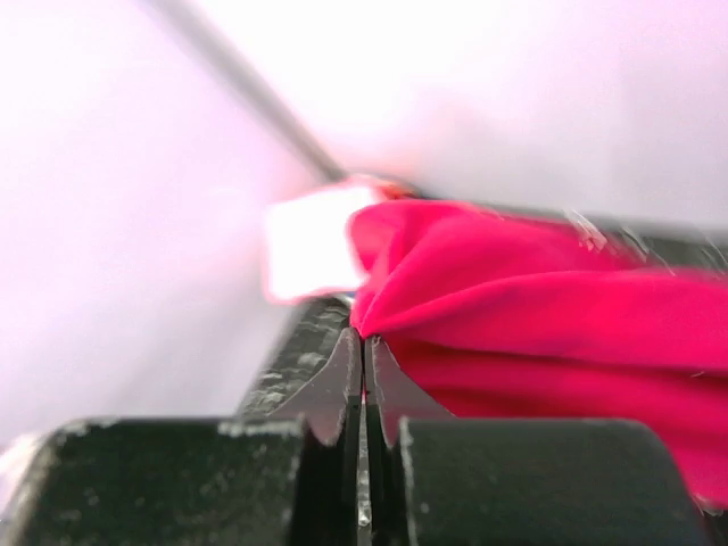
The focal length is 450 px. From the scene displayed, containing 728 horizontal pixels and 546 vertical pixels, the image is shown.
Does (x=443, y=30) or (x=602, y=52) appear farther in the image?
(x=443, y=30)

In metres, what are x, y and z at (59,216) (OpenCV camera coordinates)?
(-0.486, -0.096, 0.693)

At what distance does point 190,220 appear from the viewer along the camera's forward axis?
0.836 meters

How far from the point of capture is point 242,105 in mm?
855

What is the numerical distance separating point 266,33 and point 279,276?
42.1 cm

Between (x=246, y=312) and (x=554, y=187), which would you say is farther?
(x=246, y=312)

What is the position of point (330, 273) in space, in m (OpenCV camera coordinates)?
(-0.069, -0.008, 0.809)

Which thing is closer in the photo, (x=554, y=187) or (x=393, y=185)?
(x=554, y=187)

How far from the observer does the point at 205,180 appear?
838 millimetres

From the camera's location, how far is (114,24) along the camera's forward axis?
68.7 centimetres

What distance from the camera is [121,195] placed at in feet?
2.447

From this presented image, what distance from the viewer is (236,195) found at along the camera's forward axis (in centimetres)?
88.8

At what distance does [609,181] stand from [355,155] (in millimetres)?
490

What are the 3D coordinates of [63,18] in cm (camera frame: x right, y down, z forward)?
(-44.6, -37.9, 64.4)

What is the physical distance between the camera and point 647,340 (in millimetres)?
179

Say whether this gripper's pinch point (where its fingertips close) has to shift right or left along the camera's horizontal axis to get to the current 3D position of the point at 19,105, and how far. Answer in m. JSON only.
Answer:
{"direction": "left", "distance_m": 0.498}

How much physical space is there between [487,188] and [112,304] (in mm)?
686

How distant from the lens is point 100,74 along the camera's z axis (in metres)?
0.689

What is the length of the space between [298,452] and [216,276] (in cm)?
91.1

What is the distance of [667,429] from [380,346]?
0.130 metres

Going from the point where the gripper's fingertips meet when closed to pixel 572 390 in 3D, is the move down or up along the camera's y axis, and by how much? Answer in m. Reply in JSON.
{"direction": "down", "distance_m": 0.025}

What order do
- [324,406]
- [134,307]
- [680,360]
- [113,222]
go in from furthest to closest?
[134,307] → [113,222] → [680,360] → [324,406]

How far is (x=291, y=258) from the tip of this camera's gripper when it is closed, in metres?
0.736

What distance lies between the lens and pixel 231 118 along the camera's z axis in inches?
33.34

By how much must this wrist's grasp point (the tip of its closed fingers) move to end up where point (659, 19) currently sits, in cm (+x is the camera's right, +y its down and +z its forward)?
(25.5, -24.5, 23.5)

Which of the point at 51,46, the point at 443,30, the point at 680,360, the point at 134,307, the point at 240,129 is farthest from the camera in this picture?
the point at 240,129

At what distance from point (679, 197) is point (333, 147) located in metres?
0.625
